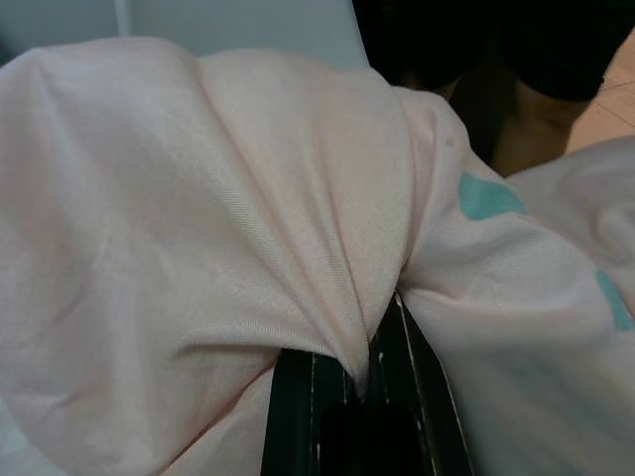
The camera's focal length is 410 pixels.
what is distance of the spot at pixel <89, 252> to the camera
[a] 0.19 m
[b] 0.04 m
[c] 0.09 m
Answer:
c
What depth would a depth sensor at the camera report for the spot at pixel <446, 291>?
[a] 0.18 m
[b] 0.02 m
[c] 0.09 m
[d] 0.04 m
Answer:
c
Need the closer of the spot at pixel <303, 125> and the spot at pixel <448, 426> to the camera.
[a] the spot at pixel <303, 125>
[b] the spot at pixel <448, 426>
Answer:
b
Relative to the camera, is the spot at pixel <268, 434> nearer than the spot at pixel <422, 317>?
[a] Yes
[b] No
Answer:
a
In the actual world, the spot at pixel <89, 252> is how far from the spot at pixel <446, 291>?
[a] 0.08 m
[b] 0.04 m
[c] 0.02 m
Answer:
a
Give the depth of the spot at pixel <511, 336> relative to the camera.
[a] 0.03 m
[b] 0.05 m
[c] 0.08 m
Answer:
c
